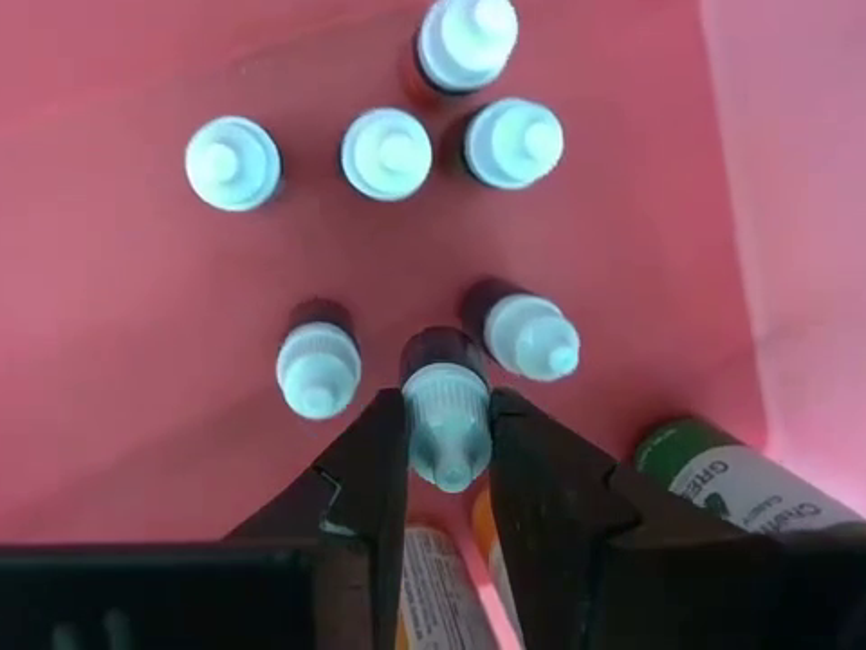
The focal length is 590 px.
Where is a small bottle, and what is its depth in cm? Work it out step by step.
Position in the image: (233, 154)
Opposite edges: (186, 163), (280, 163)
Apparent size = 280 - 186 = 94 px
Physical size ≈ 1.7 cm
Distance from the camera = focal length * physical size / apparent size = 590 * 1.7 / 94 = 10.7 cm
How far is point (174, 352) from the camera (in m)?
0.15
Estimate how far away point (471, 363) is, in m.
0.11
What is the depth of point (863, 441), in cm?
19.3
